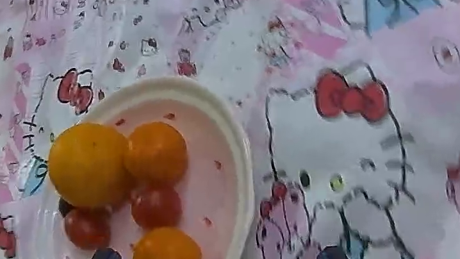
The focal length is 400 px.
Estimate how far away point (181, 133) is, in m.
0.28
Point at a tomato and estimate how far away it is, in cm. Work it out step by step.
Position in the image: (157, 204)
Edges: (131, 210), (180, 203)
Apparent size = √((180 - 131)² + (210 - 203)²) = 49 px
True size ≈ 3.3 cm
Depth = focal length · true size / apparent size = 400 · 3.3 / 49 = 26.9 cm
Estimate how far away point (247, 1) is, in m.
0.28
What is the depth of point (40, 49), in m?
0.41
